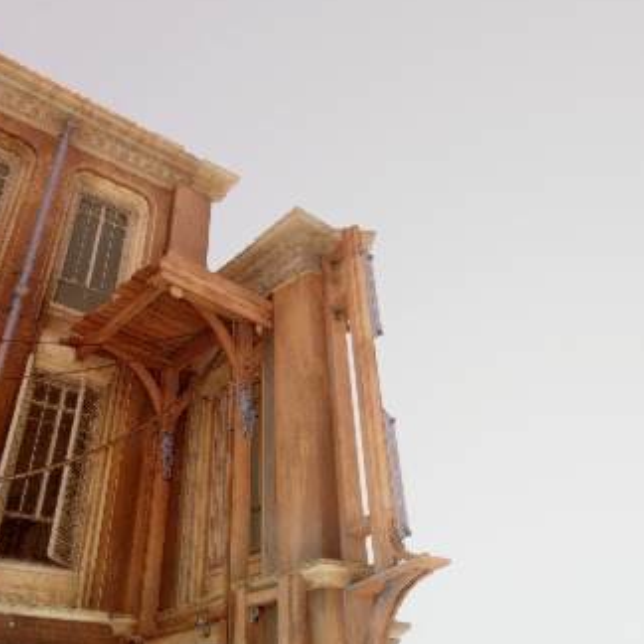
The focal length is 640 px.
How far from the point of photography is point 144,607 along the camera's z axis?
8.17 meters

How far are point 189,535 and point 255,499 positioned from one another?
1.06 metres

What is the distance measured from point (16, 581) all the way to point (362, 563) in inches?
176

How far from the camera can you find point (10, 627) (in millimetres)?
7371

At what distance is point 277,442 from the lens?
786 centimetres

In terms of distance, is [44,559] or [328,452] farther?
[44,559]

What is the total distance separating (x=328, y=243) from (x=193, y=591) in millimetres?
4997

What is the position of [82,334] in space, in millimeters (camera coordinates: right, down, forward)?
(-3646, 160, 9448)

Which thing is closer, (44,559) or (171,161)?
(171,161)

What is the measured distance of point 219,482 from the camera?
30.7 ft

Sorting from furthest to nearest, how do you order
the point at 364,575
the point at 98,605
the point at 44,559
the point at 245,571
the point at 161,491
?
the point at 44,559, the point at 161,491, the point at 98,605, the point at 245,571, the point at 364,575

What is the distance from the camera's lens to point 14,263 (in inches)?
376

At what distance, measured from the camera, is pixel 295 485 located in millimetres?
7386

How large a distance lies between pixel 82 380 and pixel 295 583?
185 inches

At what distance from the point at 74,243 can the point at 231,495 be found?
5.81 m

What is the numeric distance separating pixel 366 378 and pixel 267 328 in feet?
7.12

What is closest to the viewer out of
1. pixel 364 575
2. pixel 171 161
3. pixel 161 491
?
pixel 364 575

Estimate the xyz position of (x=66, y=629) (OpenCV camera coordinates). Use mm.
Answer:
(-3081, 3622, 7751)

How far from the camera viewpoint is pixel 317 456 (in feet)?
24.1

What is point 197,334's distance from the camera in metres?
9.60

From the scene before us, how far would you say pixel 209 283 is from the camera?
8405 mm

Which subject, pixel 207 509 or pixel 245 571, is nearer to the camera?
pixel 245 571

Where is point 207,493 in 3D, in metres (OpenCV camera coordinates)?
(-1.67, 2.41, 9.24)
